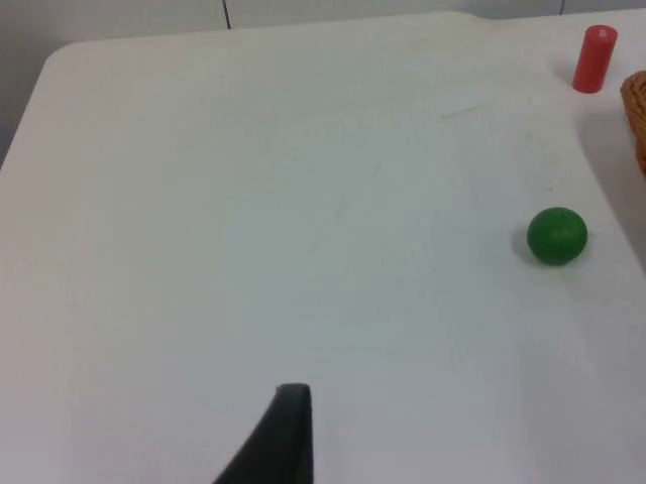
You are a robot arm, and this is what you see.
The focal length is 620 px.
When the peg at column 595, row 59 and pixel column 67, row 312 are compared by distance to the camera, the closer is pixel column 67, row 312.
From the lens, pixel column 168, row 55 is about 71.1 centimetres away.
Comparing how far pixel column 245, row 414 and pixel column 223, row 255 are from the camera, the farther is pixel column 223, row 255.
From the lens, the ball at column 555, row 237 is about 46.4 centimetres away.
